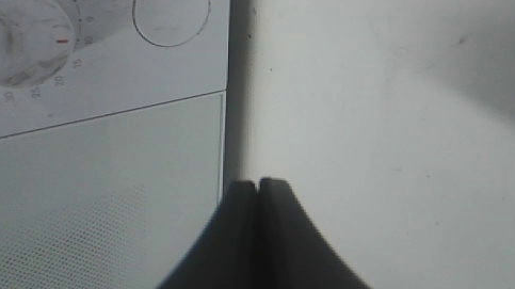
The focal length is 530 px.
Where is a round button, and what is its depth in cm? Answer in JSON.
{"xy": [171, 7], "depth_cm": 23.3}
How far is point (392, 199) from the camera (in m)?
0.199
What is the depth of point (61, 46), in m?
0.198
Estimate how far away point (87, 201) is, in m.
0.253
